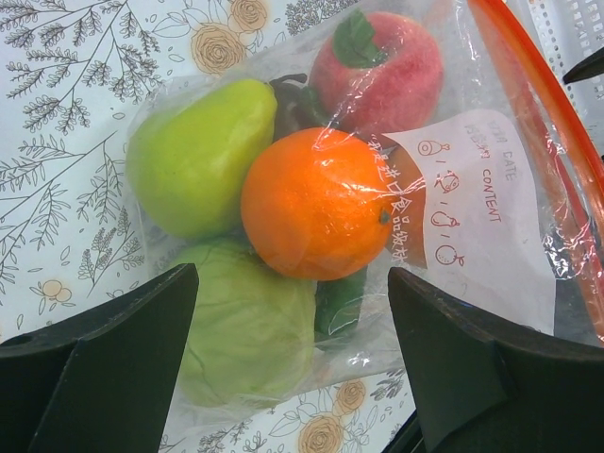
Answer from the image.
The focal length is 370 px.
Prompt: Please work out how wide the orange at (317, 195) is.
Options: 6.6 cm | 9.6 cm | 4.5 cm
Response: 6.6 cm

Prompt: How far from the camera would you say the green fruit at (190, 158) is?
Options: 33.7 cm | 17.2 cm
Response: 17.2 cm

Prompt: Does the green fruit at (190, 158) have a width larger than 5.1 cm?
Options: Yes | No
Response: Yes

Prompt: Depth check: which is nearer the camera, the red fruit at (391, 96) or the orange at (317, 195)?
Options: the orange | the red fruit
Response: the orange

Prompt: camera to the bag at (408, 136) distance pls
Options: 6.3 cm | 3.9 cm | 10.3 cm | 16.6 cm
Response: 16.6 cm

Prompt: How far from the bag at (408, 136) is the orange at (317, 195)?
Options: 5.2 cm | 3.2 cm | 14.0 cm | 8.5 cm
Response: 5.2 cm

